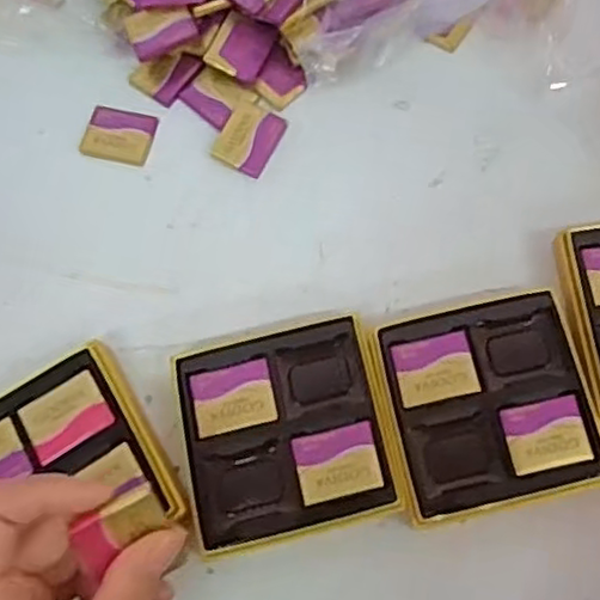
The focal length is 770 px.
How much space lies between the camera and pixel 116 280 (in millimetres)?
444

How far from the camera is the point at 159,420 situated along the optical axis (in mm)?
426

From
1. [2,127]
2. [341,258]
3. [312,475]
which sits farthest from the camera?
[2,127]

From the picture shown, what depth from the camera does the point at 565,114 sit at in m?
0.435

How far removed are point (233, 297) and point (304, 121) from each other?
113mm

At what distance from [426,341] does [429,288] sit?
4.4 centimetres

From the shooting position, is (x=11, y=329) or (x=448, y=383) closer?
(x=448, y=383)

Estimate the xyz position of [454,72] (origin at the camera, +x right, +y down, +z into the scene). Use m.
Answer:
(0.095, -0.140, 0.457)

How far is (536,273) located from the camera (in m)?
0.415

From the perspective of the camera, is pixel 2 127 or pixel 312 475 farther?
pixel 2 127

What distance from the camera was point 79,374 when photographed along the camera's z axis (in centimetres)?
40.1

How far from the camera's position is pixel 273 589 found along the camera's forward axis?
39.5 centimetres

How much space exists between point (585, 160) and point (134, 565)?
1.021ft

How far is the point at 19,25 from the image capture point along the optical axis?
19.00 inches

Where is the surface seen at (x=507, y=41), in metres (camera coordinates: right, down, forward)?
(0.127, -0.159, 0.452)

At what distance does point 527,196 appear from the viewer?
16.84 inches

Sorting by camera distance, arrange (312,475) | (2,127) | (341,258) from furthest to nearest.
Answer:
(2,127) → (341,258) → (312,475)

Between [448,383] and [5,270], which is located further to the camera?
[5,270]

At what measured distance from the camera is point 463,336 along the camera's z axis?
0.385 m

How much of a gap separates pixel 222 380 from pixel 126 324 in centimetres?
7.6

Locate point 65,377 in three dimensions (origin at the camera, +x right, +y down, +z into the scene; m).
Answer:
(-0.116, 0.037, 0.404)

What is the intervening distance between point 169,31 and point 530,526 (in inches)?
13.27

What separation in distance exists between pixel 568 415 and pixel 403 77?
222mm
